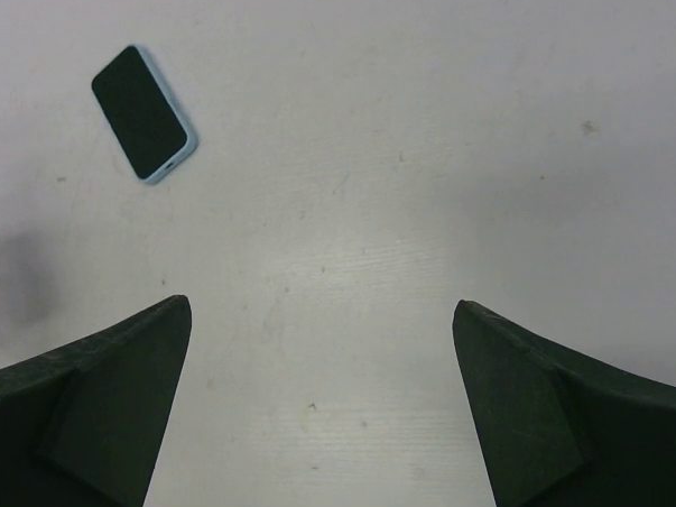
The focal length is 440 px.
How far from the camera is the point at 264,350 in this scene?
1.277ft

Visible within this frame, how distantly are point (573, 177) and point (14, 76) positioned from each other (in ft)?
2.038

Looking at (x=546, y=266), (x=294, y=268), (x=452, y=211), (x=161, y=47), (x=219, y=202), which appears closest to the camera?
(x=546, y=266)

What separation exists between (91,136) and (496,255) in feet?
1.424

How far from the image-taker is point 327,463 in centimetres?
36.3

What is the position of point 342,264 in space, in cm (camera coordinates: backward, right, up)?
(-37.8, 0.4, -0.9)

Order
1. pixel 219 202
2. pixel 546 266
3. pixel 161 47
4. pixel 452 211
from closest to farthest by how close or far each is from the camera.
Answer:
1. pixel 546 266
2. pixel 452 211
3. pixel 219 202
4. pixel 161 47

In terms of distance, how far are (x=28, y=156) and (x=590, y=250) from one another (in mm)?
581

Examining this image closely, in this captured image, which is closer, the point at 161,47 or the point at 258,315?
the point at 258,315

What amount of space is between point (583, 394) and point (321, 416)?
318 mm

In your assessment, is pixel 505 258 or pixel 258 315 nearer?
pixel 505 258

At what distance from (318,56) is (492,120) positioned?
6.67 inches

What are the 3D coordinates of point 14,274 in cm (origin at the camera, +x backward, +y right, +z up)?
(-48.2, -36.2, -2.3)

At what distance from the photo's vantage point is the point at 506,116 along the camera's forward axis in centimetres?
35.4

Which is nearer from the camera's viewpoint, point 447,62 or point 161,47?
point 447,62

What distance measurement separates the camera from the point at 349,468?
14.07 inches

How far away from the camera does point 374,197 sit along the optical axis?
0.377 meters

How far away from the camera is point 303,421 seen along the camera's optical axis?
372mm

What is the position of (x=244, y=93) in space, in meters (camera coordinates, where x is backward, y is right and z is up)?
(-0.425, -0.090, 0.155)

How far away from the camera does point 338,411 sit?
1.198 feet

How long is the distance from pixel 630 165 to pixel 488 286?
13.6 cm

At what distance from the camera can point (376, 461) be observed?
352 mm

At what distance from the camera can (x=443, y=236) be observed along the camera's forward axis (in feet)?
1.172
